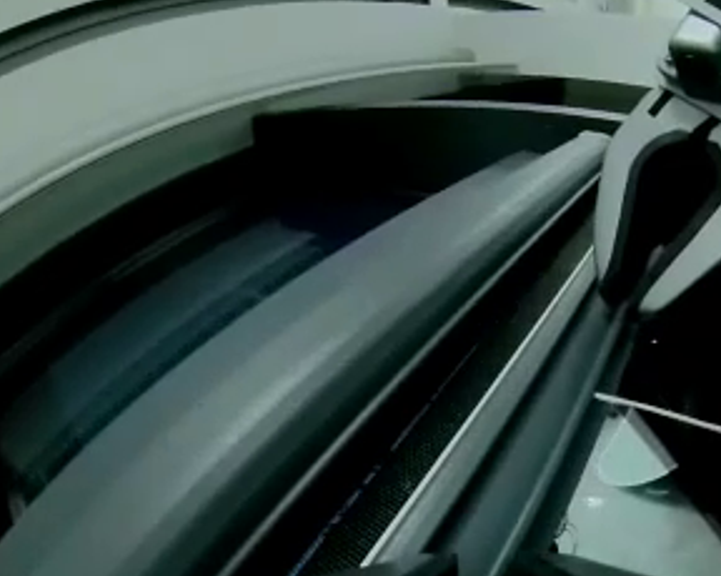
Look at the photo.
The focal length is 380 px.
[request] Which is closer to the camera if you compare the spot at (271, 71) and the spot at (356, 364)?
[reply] Between the spot at (356, 364) and the spot at (271, 71), the nearer to the camera turns out to be the spot at (356, 364).
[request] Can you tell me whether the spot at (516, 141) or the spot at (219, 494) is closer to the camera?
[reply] In this photo, of the spot at (516, 141) and the spot at (219, 494), the one closer to the camera is the spot at (219, 494).
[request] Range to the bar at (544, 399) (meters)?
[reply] The bar at (544, 399) has a depth from the camera of 0.122 metres.
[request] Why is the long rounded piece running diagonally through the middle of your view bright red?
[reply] It isn't red; it looks grey.
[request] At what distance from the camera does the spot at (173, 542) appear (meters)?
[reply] In this image, the depth of the spot at (173, 542) is roughly 0.105 metres.
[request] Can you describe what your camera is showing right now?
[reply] I see a close, dim view of a long grey rounded bar or panel running diagonally beside dark recesses, with a pale curved surface behind it and part of a grey-and-black device at the right.
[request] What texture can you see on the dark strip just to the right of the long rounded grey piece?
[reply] It has a fine, mesh-like texture of tiny dots.
